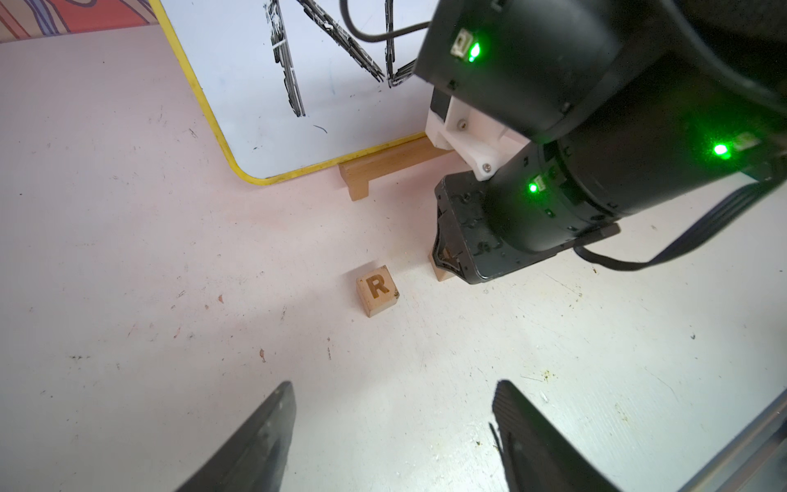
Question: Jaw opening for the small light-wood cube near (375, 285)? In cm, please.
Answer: 3 cm.

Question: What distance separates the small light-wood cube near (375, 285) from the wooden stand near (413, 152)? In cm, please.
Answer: 13 cm.

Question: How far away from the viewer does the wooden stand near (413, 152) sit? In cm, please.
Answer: 27 cm.

